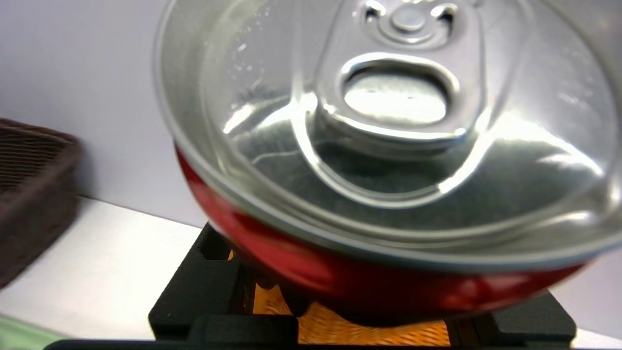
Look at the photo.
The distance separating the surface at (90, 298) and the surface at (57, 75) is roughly 240 mm.
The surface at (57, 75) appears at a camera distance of 329 mm.
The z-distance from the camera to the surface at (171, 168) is 373 mm.
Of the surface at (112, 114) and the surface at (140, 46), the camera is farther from the surface at (112, 114).
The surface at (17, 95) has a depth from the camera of 363 mm.
